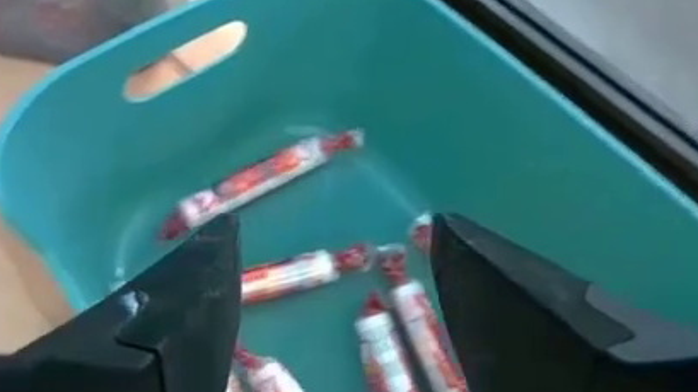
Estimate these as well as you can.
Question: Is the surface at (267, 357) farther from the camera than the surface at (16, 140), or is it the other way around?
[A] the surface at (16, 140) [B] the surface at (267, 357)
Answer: [B] the surface at (267, 357)

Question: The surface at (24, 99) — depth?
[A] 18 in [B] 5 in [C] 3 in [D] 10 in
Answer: [B] 5 in

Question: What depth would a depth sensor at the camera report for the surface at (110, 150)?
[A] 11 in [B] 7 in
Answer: [B] 7 in

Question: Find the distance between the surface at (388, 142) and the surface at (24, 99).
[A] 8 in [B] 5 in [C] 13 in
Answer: [B] 5 in

